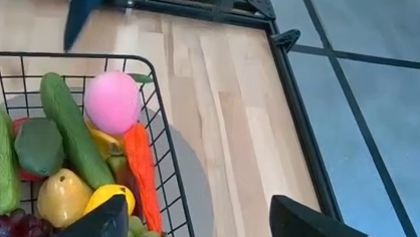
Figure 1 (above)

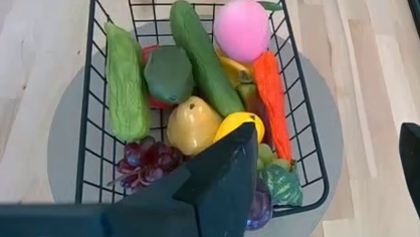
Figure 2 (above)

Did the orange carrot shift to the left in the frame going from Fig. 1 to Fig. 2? no
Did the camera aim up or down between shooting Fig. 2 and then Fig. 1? up
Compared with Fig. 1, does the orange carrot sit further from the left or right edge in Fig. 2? left
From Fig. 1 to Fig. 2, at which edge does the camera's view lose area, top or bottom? top
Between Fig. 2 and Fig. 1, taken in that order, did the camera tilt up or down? up
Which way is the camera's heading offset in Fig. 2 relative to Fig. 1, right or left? left
